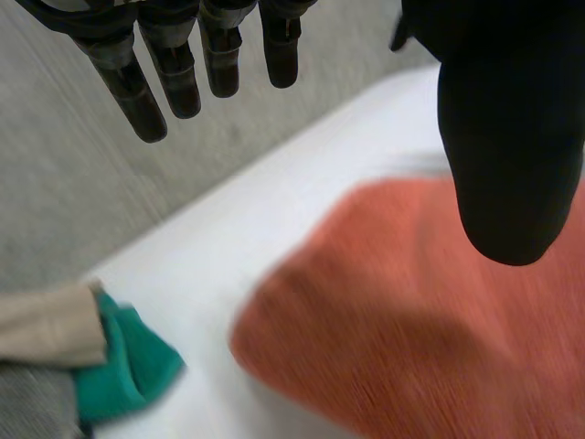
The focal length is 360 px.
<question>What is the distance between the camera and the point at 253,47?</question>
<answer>28 in</answer>
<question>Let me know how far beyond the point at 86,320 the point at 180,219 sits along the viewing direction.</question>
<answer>14 in</answer>
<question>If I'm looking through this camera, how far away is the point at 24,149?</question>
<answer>21 in</answer>
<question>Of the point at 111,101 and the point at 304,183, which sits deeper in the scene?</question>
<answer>the point at 111,101</answer>
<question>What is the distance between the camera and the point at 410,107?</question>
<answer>23 in</answer>
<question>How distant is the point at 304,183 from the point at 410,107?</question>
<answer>9 in</answer>
